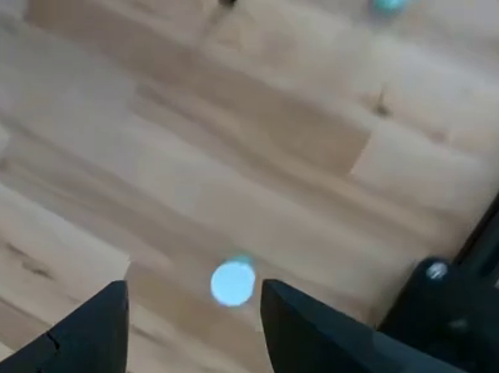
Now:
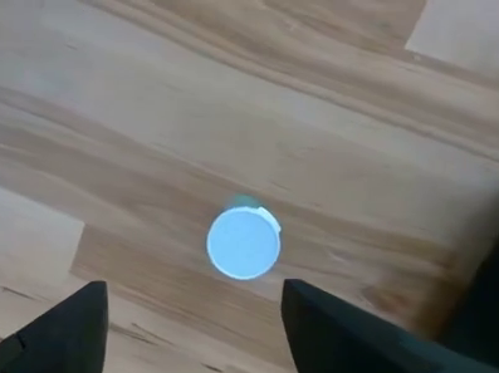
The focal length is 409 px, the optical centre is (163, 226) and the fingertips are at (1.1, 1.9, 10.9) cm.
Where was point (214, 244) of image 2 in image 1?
[215, 282]
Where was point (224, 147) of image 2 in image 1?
[229, 220]
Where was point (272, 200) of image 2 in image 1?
[257, 257]
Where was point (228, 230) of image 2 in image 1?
[224, 275]
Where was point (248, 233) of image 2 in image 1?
[237, 279]
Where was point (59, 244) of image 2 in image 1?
[113, 271]
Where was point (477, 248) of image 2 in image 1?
[389, 305]
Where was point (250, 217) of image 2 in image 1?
[239, 270]
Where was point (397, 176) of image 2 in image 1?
[340, 252]
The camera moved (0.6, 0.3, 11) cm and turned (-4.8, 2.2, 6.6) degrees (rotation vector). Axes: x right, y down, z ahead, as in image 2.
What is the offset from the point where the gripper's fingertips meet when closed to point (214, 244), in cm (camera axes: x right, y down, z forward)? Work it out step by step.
Same point in image 1: (215, 282)
Lens distortion: small, but the shift is too small to rely on once the turn is undone
Depth ≈ 15.1 cm
Right of the camera = (x − centre x) × depth / focal length = (214 − 163) × 15.1 / 409 = 1.9 cm
Down from the camera = (y − centre y) × depth / focal length = (244 − 226) × 15.1 / 409 = 0.7 cm
From the fingertips = (right, down, depth) − fingertips = (1.9, 0.7, 15.1) − (1.1, 1.9, 10.9) = (0.8, -1.2, 4.2) cm
Between the fingers? no
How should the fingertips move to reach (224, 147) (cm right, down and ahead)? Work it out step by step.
Same point in image 1: (229, 220)
Lens distortion: small
With the camera's turn undone = (229, 220) rotated by (4.8, -2.2, -6.6) degrees = (210, 179)
Disparity in y = 179 − 147 = 32 px
Pixels from centre = 179 − 226 = -47 px
Depth = (focal length × move down − pixels from centre × move ahead) / disparity = (409 × 0.3 − (-47) × 11) / 32 = (122.7 − (-517)) / 32 = 639.7 / 32 = 20.0 cm
Right of the camera = (x − centre x) × depth / focal length = (224 − 163) × 20.0 / 409 = 3.0 cm
Down from the camera = (y − centre y) × depth / focal length = (147 − 226) × 20.0 / 409 = -3.9 cm
From the fingertips = (right, down, depth) − fingertips = (3.0, -3.9, 20.0) − (1.1, 1.9, 10.9) = (1.9, -5.8, 9.1) cm
Between the fingers? no
